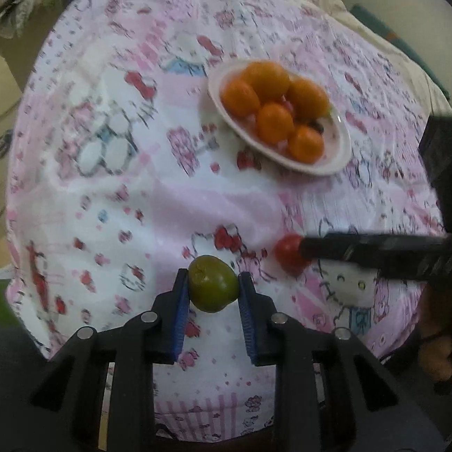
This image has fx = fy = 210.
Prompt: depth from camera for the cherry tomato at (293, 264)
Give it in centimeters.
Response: About 16.9 centimeters

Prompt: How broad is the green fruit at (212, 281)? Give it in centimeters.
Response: About 2.6 centimeters

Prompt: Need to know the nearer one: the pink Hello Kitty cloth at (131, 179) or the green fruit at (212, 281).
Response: The green fruit

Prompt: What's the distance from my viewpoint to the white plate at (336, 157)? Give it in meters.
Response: About 0.221 meters

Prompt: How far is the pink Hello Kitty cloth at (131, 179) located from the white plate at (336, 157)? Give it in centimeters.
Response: About 22.8 centimeters

